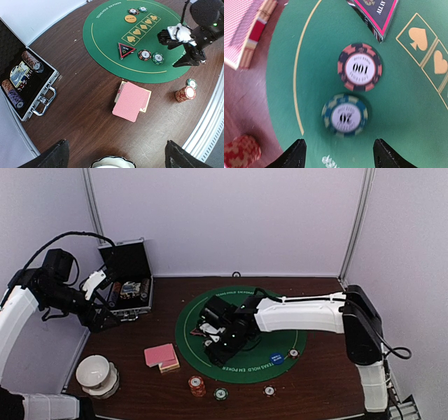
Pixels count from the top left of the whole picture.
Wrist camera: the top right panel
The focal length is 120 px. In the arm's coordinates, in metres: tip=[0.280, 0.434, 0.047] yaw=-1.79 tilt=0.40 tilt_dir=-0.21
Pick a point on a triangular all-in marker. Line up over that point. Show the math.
Triangular all-in marker: at (374, 12)
Going straight down, the gripper lands at: (339, 135)
Error right in the image ~ 0.037 m
Error up in the image ~ 0.124 m
Image right, in the arm's axes = (cos(yaw), sin(yaw)) = (cos(-1.79), sin(-1.79)) = (-0.217, -0.976)
Image up, in the arm's axes = (-sin(yaw), cos(yaw)) = (0.976, -0.217)
Move = error right * image right + error up * image up = 0.037 * (-0.217, -0.976) + 0.124 * (0.976, -0.217) = (0.113, -0.063) m
Target = tip + move = (0.280, 0.434) + (0.113, -0.063) = (0.393, 0.371) m
Length of the move = sqrt(0.113**2 + (-0.063)**2) = 0.129 m
Lined up before moving (within 0.02 m)? 0.129 >= 0.02, so no
